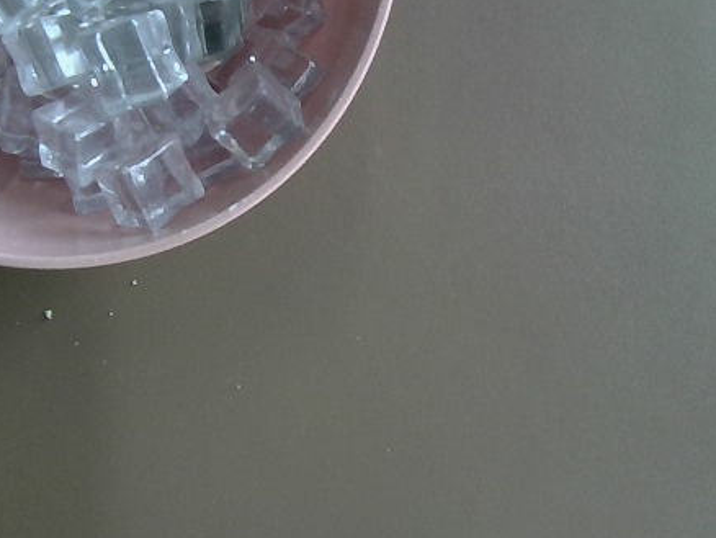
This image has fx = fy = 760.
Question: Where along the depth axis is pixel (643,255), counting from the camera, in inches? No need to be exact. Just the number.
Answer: 13

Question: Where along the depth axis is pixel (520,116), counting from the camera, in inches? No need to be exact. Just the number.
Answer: 13

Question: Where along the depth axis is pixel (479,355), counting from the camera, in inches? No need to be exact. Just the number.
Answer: 13

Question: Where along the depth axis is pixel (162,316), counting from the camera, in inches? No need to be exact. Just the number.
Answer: 12

